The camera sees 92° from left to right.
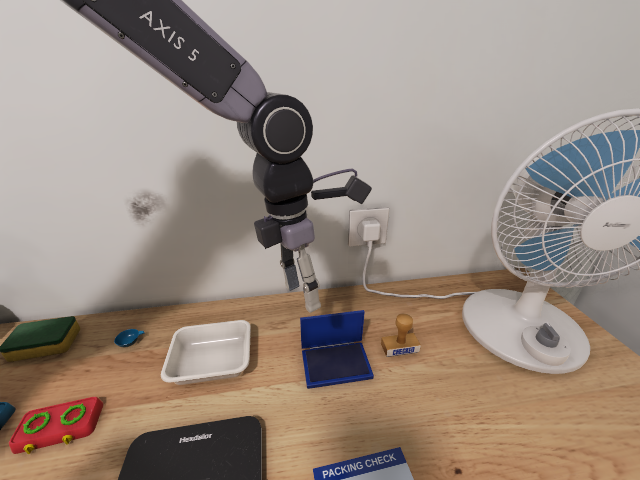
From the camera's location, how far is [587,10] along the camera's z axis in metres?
0.524

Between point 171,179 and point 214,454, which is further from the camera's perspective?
point 171,179

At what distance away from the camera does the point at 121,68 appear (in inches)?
18.07

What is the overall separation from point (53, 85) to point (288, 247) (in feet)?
1.459

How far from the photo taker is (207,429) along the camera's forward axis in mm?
422

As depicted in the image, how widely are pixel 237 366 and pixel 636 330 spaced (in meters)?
0.924

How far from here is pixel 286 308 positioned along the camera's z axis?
2.156ft

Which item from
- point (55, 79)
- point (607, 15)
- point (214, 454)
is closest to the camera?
point (214, 454)

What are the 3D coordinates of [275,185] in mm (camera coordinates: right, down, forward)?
(-42, -51, 293)

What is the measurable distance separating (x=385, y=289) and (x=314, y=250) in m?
0.190

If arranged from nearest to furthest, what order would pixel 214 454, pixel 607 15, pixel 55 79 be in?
pixel 214 454
pixel 55 79
pixel 607 15

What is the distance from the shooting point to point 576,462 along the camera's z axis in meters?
0.400

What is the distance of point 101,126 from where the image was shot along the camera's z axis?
0.491 metres

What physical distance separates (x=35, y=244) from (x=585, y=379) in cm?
97.4

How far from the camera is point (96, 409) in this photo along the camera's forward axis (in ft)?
1.490

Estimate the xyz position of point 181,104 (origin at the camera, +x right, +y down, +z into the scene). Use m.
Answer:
(-0.220, -0.215, 0.494)

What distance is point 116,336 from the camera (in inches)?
22.58

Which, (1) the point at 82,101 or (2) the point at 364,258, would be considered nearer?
(1) the point at 82,101

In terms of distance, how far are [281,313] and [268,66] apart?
0.452m

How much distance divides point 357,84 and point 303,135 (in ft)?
0.998

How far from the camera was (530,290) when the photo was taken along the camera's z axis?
1.807 ft

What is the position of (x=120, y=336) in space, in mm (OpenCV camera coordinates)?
(-372, 180, 580)

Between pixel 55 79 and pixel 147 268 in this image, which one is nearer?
pixel 55 79
